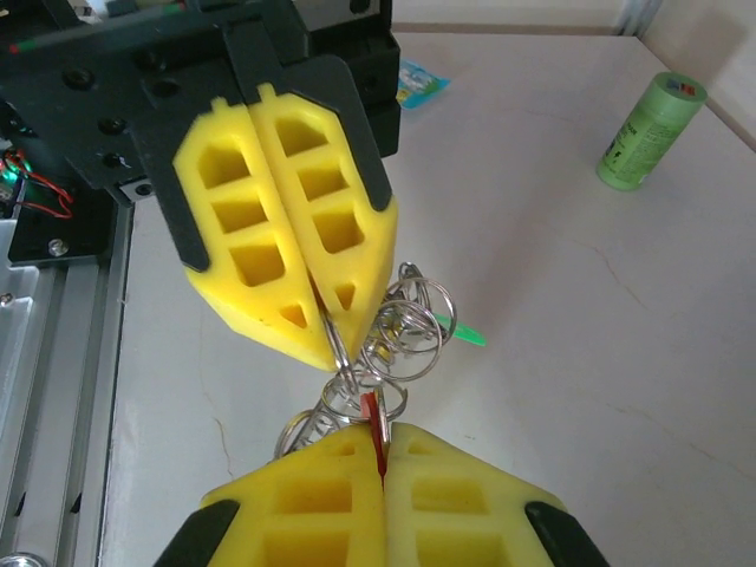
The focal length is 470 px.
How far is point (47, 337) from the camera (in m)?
0.321
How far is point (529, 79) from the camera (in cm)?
60.0
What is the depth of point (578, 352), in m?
0.364
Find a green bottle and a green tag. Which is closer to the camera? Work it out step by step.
Green bottle: at (673, 97), depth: about 40.5 cm
Green tag: at (466, 333), depth: about 36.1 cm
Compare the depths: 36.1 < 40.5
Closer to the camera: green tag
